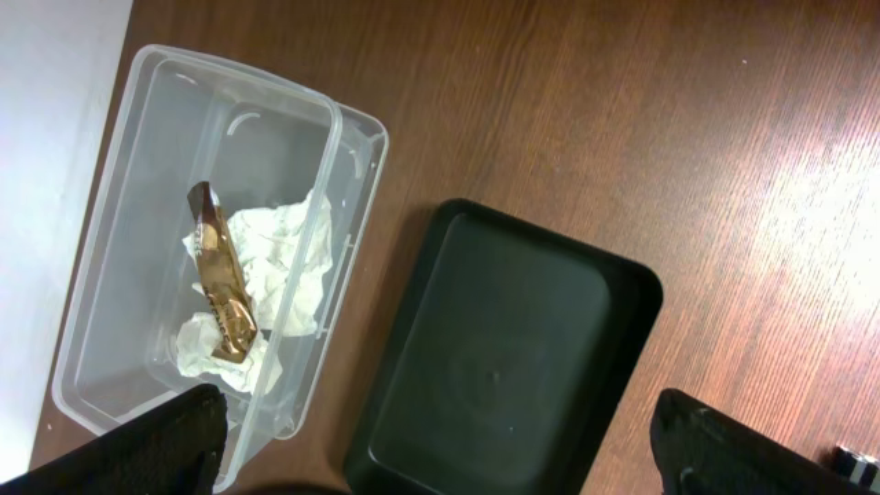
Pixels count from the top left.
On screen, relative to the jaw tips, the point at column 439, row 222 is higher.
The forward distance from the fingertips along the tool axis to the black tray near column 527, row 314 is 10 inches.
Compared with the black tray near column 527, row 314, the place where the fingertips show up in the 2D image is lower.
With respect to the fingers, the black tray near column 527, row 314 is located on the right.
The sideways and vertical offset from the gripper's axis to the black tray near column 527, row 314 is 3 inches right and 6 inches down.
